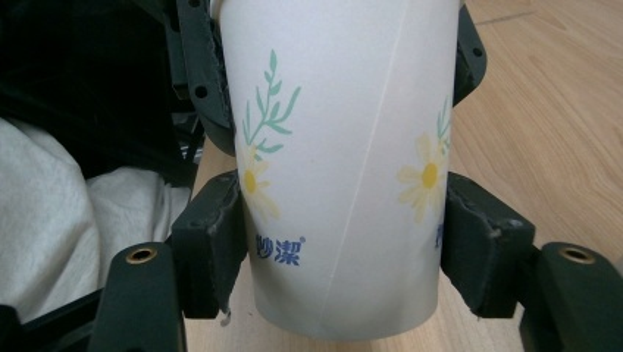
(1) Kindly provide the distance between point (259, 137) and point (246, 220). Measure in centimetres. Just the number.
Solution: 2.5
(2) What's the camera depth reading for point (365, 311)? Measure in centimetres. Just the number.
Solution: 7.6
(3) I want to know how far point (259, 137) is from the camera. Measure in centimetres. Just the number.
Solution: 7.3
